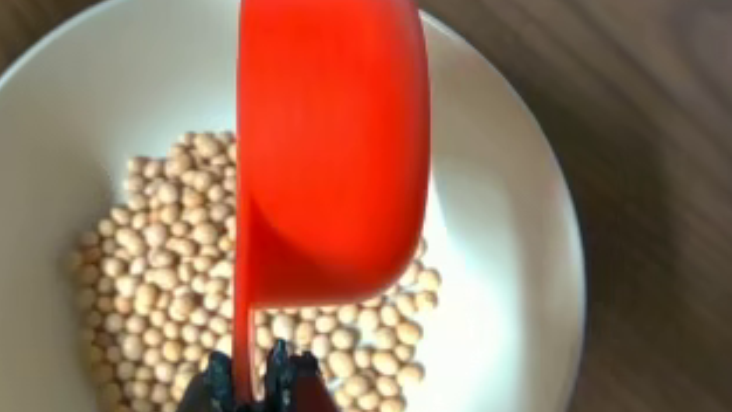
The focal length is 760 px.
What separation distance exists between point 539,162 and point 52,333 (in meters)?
0.151

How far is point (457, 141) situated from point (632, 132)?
4.77 inches

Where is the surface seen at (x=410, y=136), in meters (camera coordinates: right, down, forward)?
(0.005, -0.009, 0.099)

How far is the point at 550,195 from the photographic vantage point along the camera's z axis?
194 mm

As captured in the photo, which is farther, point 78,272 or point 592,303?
point 592,303

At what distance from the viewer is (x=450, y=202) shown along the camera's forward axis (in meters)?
0.233

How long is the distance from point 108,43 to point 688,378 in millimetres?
223

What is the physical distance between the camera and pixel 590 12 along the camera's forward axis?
1.076 ft

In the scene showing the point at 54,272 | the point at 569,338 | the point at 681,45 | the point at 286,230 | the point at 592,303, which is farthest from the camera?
the point at 681,45

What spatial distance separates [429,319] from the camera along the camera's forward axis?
0.800ft

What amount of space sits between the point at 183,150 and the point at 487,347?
115 mm

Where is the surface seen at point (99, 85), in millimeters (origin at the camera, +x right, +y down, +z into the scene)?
(-83, -37, 224)

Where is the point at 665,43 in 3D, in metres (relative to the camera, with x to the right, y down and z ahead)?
(0.118, -0.066, 0.324)

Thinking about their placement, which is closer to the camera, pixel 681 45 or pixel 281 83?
pixel 281 83

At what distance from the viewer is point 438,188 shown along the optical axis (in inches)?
9.31

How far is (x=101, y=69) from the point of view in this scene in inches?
8.69

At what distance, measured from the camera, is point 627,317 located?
28.9cm

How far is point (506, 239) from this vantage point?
208 millimetres

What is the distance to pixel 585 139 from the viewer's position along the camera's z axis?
1.016ft

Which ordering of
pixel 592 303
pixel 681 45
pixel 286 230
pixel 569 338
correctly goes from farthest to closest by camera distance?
pixel 681 45, pixel 592 303, pixel 569 338, pixel 286 230

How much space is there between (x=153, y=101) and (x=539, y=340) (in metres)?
0.138

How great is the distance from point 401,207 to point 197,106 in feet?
0.545

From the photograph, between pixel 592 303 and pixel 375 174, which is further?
pixel 592 303
